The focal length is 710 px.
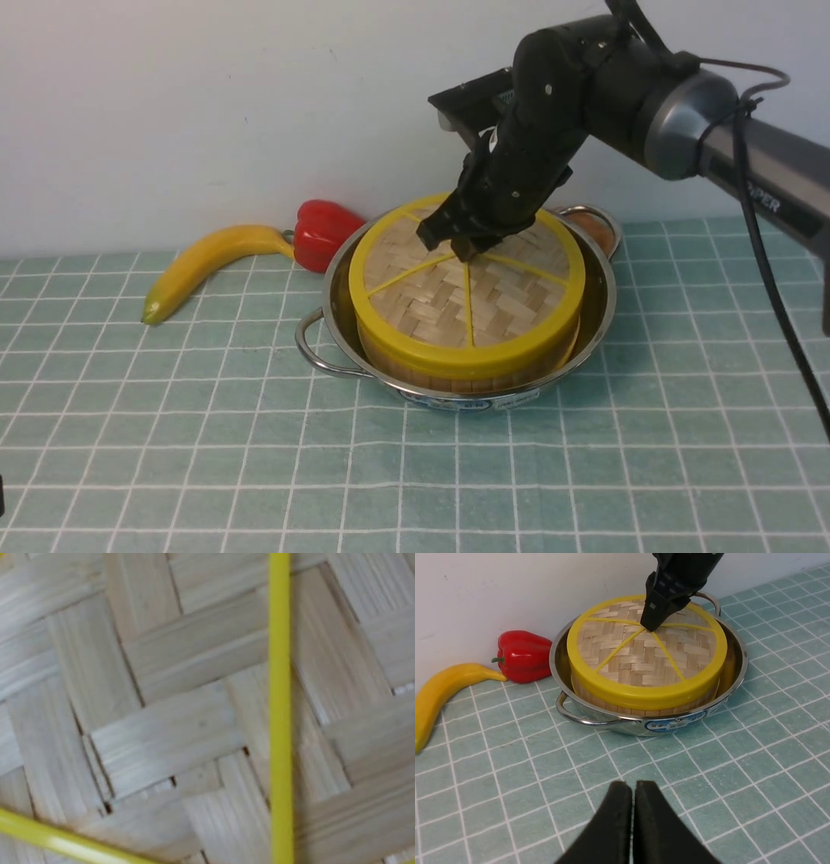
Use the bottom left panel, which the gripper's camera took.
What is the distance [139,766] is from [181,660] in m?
0.021

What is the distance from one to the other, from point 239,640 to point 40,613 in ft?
0.134

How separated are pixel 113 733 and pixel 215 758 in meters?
0.020

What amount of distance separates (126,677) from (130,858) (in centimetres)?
3.3

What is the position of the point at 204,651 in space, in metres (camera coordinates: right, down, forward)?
(0.000, -0.010, 0.132)

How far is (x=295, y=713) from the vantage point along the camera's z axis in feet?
0.412

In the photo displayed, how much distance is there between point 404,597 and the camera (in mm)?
128

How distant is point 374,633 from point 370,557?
0.59 inches

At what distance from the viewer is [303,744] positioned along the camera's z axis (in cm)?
12.4

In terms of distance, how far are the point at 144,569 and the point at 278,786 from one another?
0.051 meters

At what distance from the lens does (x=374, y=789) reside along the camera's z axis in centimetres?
12.0

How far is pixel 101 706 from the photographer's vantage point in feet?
0.435

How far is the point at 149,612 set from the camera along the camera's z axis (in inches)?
5.39

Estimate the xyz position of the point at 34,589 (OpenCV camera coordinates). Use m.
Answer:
(-0.034, -0.023, 0.146)

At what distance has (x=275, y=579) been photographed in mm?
133

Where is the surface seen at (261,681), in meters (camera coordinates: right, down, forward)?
(0.010, -0.005, 0.128)

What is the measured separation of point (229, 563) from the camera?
0.137 m

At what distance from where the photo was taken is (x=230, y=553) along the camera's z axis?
0.453ft
